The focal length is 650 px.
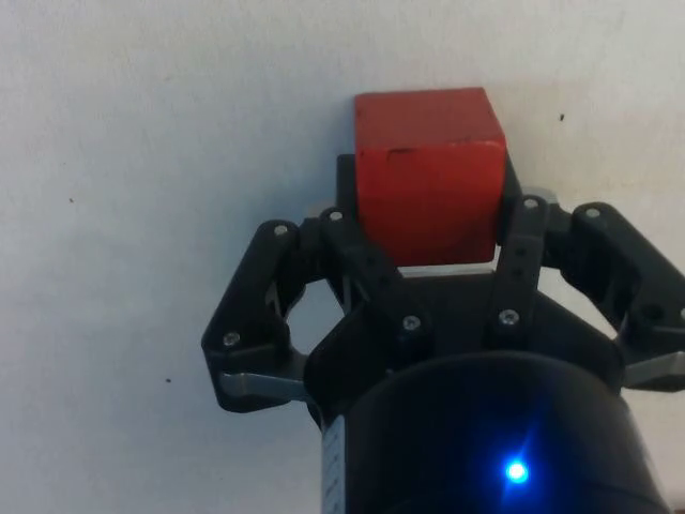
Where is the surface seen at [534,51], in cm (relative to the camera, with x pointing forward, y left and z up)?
(23.9, -6.9, 7.9)

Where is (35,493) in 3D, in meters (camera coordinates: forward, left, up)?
(0.414, 0.195, -0.142)

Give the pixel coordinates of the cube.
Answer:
(429, 171)

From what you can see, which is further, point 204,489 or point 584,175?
point 204,489

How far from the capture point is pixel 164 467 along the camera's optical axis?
0.39m

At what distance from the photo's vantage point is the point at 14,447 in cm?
38.8

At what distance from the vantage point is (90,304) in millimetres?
319

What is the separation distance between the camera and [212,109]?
257mm

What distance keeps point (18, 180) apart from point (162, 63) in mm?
87

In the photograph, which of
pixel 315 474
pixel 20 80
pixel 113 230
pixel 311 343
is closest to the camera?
pixel 20 80

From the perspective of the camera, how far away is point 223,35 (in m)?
0.24

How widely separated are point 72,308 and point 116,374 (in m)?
0.05

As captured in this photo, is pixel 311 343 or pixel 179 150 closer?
pixel 179 150

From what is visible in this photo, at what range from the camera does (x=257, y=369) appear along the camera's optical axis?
0.514ft

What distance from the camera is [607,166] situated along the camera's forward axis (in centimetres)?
26.4

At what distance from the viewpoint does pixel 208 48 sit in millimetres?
243

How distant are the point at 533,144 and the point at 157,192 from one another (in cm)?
15.8

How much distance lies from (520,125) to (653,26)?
56mm
